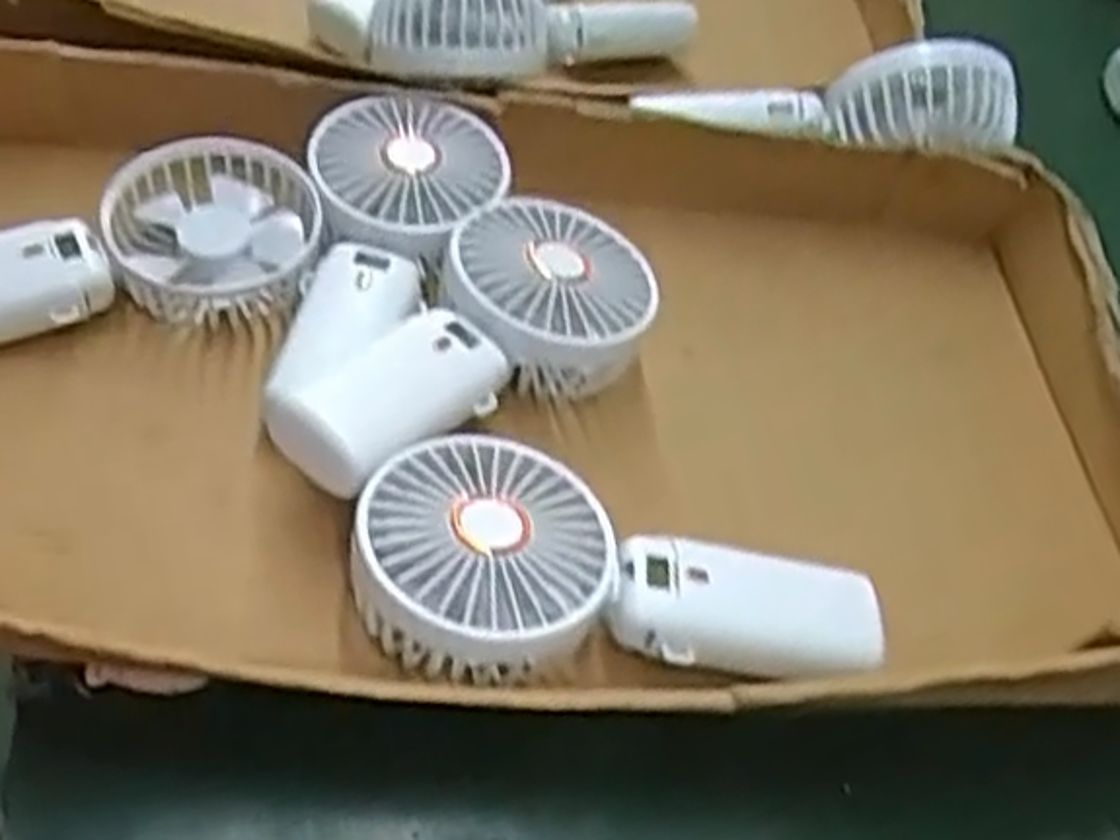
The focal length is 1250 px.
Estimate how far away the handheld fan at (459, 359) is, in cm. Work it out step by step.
Opposite edges: (313, 482), (623, 235)
Physical span ~ 15.5 cm
Span in the image = sqrt((623 - 313)**2 + (482 - 235)**2) = 396 px
Depth = focal length * physical span / span in the image = 1250 * 15.5 / 396 = 48.9 cm
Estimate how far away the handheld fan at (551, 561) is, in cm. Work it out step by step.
Opposite edges: (349, 578), (872, 582)
Physical span ~ 18.1 cm
Span in the image = sqrt((872 - 349)**2 + (582 - 578)**2) = 523 px
Depth = focal length * physical span / span in the image = 1250 * 18.1 / 523 = 43.3 cm
